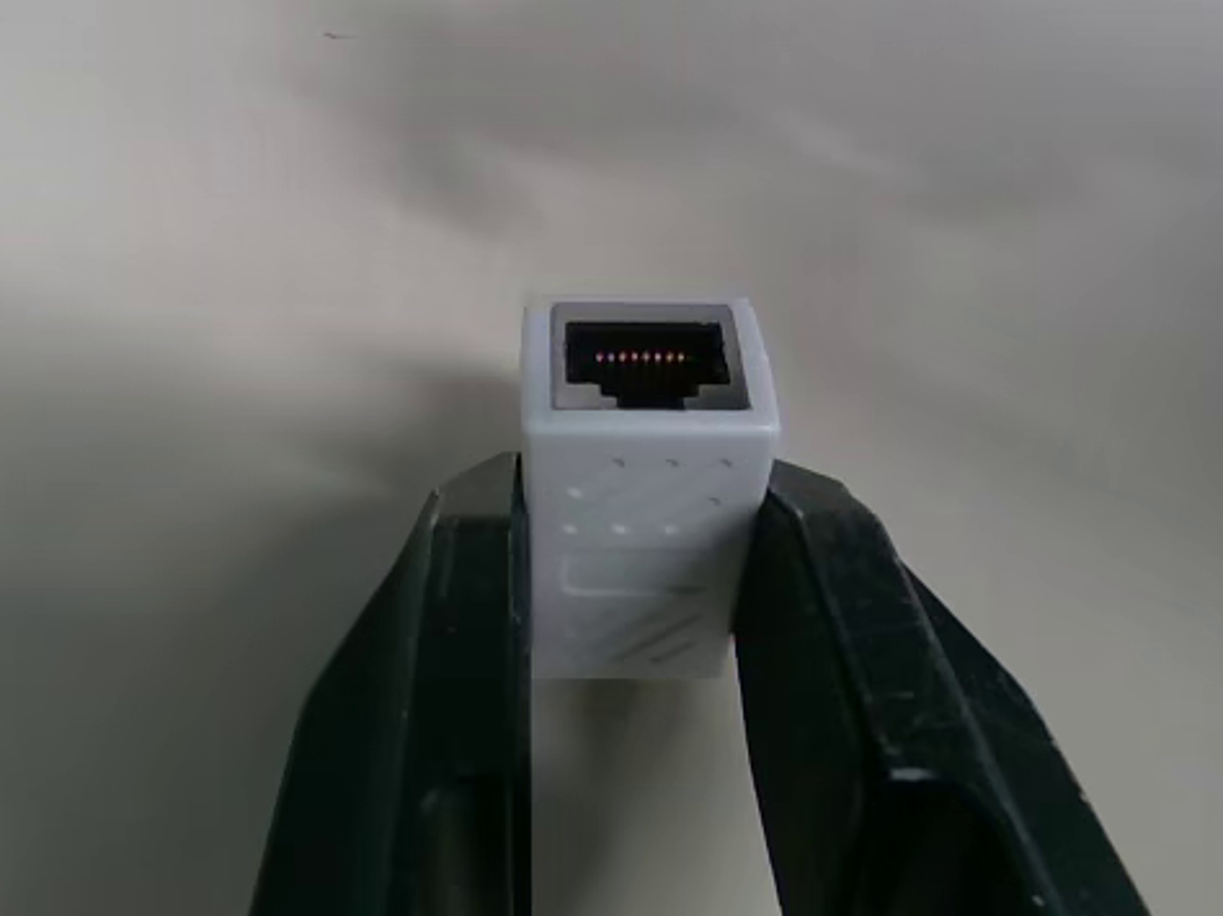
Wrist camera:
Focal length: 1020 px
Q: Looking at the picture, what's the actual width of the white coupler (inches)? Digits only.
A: 0.8
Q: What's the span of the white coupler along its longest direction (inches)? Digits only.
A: 1.4
